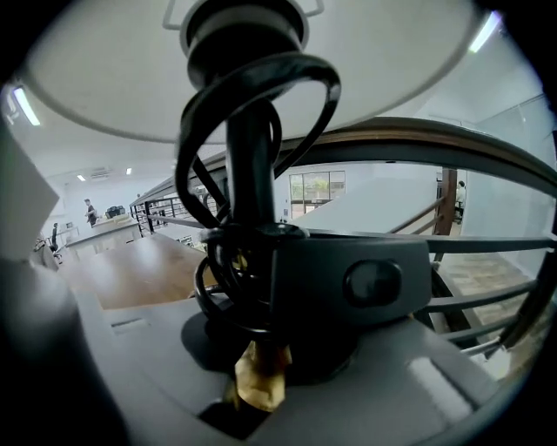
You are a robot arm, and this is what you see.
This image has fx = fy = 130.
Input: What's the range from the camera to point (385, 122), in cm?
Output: 15.0 centimeters
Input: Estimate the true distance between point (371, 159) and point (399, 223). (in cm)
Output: 161.4 centimeters
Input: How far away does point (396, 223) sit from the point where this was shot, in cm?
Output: 123.8 centimeters
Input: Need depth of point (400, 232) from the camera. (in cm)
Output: 122.6 centimeters
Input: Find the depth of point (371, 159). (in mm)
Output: 195 millimeters
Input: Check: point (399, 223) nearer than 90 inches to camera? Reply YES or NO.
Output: YES
